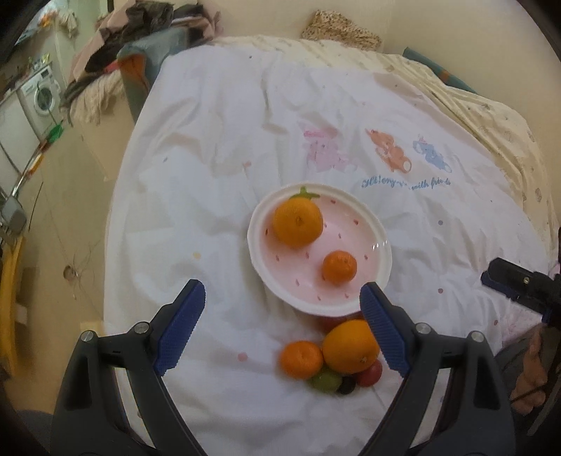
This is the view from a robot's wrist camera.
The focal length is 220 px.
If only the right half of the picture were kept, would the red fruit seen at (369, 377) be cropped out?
No

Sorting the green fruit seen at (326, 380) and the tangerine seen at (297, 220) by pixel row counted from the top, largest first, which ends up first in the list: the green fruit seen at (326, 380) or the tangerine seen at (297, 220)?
The green fruit

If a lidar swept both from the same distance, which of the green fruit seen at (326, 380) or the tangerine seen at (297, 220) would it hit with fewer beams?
The green fruit

